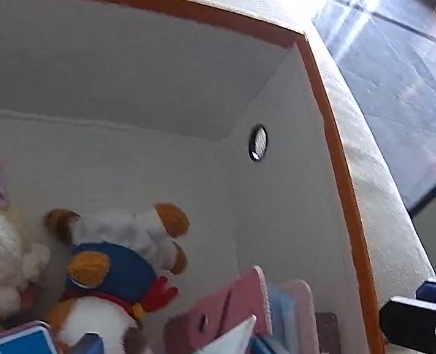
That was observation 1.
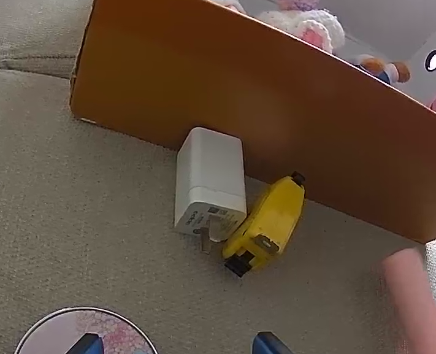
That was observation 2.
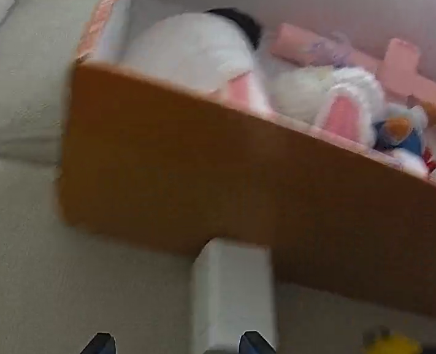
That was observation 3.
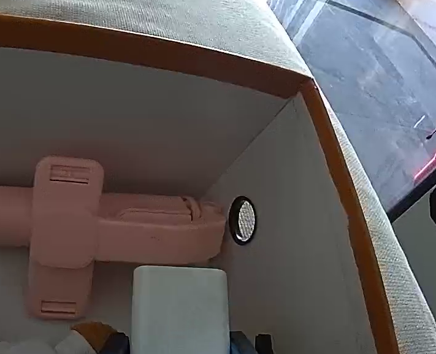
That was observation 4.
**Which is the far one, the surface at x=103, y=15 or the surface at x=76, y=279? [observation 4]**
The surface at x=103, y=15.

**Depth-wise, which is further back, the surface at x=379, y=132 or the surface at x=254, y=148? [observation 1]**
The surface at x=379, y=132.

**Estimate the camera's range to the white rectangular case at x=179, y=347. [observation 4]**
11.9 cm.

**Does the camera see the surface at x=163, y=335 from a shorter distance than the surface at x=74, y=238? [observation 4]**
Yes.

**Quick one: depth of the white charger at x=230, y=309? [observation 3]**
19.9 cm.

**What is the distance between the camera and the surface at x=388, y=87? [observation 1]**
157.0 cm.

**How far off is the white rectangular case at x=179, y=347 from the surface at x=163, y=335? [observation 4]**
0.6 cm.

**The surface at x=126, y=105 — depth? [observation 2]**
26.2 cm.

